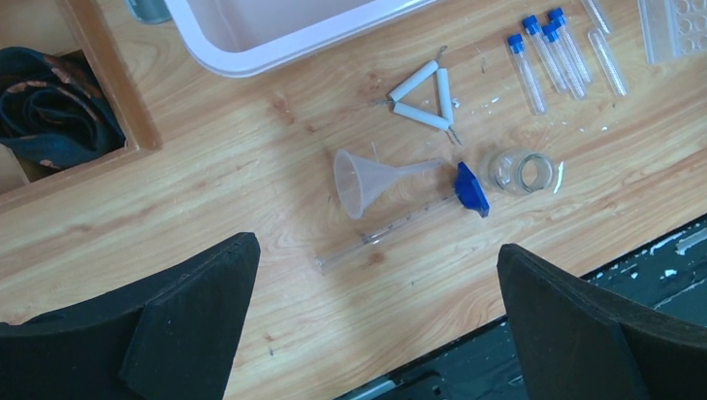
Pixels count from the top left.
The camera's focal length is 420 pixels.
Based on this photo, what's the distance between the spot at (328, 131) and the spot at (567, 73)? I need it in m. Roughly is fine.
0.25

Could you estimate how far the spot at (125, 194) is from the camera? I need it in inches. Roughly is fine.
15

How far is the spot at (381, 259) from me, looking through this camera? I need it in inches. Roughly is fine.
17

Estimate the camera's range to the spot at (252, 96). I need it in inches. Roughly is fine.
15

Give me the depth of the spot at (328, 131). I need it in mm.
401

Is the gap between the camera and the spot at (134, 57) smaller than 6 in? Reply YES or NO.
NO

